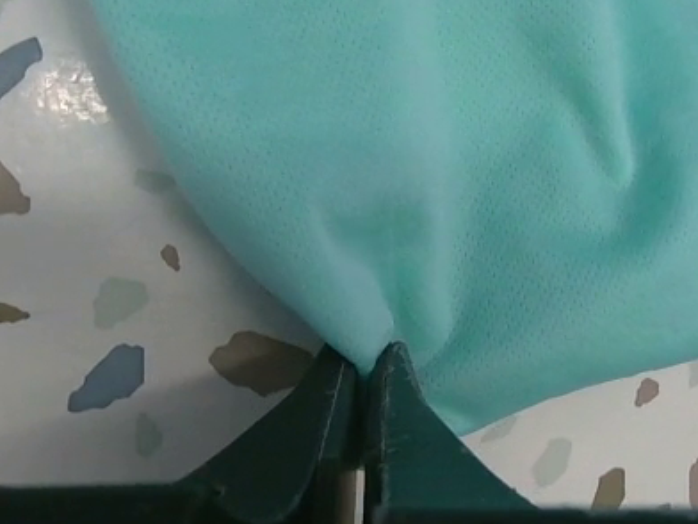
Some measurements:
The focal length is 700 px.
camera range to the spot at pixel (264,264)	13.2 centimetres
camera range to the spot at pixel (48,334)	13.0 centimetres
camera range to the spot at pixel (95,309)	13.2 centimetres
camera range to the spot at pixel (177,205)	13.7 centimetres
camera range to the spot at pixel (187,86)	12.6 centimetres
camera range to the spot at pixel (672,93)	16.6 centimetres
